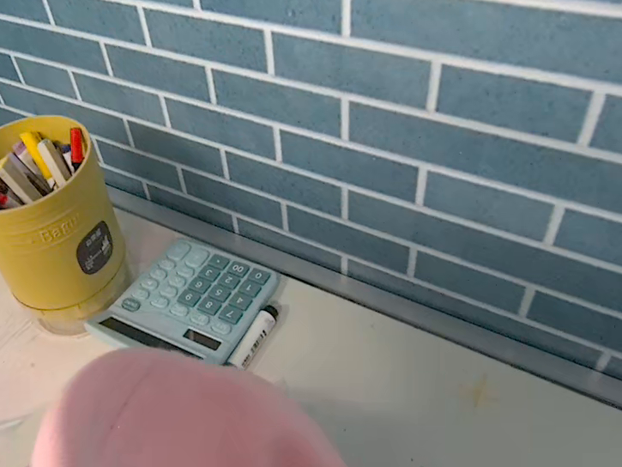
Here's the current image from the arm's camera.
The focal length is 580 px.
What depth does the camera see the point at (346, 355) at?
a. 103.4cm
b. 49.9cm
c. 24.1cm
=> b
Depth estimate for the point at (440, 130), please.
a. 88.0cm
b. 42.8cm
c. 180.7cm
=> b
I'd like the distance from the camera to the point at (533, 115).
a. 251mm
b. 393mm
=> b
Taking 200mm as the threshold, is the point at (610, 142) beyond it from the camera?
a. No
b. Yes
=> b
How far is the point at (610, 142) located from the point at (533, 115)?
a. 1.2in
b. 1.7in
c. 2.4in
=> b
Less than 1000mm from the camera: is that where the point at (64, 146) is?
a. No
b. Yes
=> b
